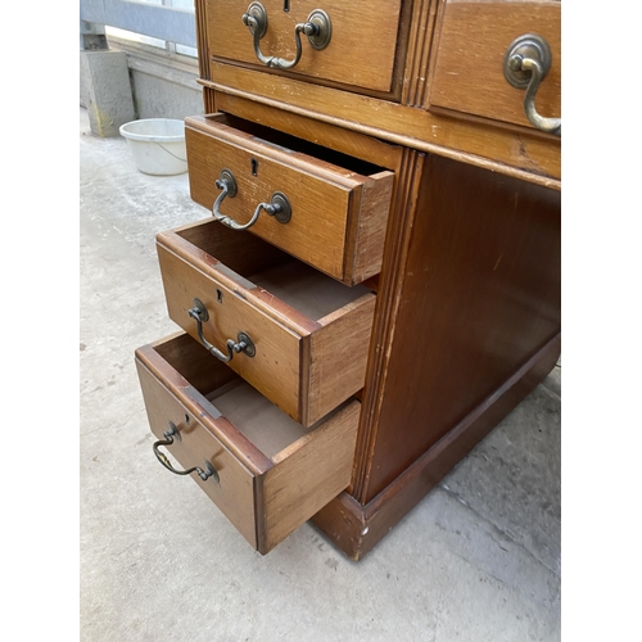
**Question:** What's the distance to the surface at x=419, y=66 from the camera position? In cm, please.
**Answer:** 77.2 cm

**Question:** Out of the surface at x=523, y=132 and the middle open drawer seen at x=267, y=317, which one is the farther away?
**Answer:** The middle open drawer seen at x=267, y=317

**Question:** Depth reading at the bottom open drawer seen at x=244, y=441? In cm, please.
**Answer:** 94.2 cm

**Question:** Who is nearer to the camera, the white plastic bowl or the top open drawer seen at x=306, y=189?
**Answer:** The top open drawer

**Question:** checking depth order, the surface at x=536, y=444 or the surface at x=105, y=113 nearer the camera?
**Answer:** The surface at x=536, y=444

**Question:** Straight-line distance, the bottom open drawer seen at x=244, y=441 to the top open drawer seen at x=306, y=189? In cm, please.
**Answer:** 33.3 cm

